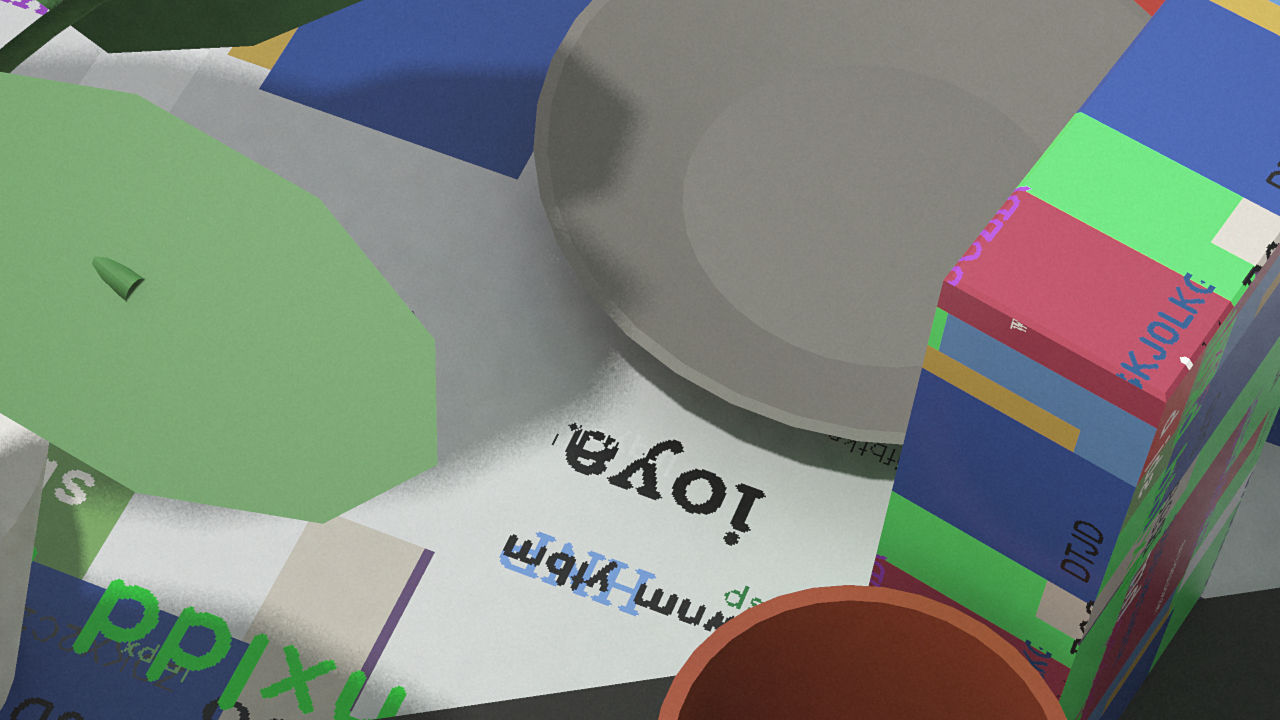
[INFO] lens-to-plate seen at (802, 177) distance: 69 centimetres
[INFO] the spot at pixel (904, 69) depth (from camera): 71 centimetres
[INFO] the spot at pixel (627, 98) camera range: 69 centimetres
